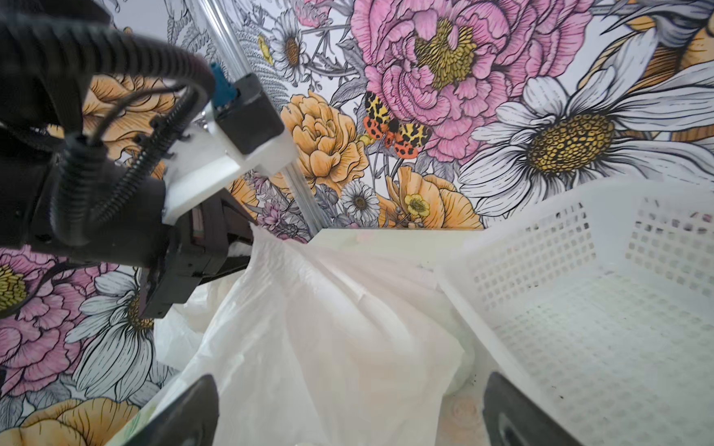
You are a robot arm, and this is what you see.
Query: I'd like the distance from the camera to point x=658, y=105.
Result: 34.8 cm
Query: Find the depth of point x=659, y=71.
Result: 33.4 cm
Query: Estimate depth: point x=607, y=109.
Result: 37.5 cm
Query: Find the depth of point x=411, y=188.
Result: 62.5 cm
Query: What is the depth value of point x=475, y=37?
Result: 41.5 cm
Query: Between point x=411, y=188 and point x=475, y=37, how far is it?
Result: 28.3 cm
